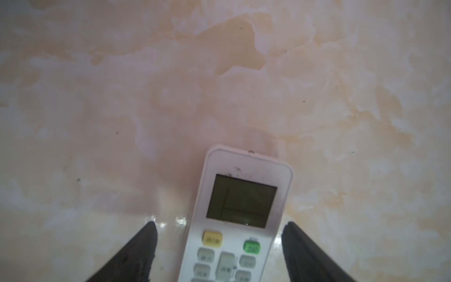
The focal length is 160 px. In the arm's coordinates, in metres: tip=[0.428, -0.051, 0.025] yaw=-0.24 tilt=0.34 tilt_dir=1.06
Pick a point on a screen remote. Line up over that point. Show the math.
Screen remote: at (244, 195)
Spot straight below the gripper: (218, 232)
Gap right in the picture ≈ 0.015 m
Gap up in the picture ≈ 0.021 m
Picture right, in the arm's axes = (cos(yaw), sin(yaw)) = (cos(-0.24), sin(-0.24)) = (0.971, -0.238)
Picture up, in the arm's axes = (-sin(yaw), cos(yaw)) = (0.238, 0.971)
Move = gap right * picture right + gap up * picture up = 0.015 * (0.971, -0.238) + 0.021 * (0.238, 0.971) = (0.020, 0.017) m
New position = tip + move = (0.428, -0.051) + (0.020, 0.017) = (0.448, -0.034) m
Distance to move = sqrt(0.020^2 + 0.017^2) = 0.026 m
Already lined up (within 0.02 m)? 0.026 >= 0.02, so no
